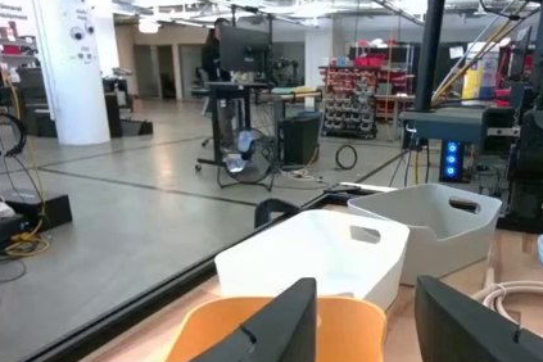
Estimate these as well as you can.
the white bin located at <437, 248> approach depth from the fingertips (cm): 32
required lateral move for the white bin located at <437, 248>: right
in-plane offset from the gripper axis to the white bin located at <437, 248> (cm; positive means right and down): (11, 13)
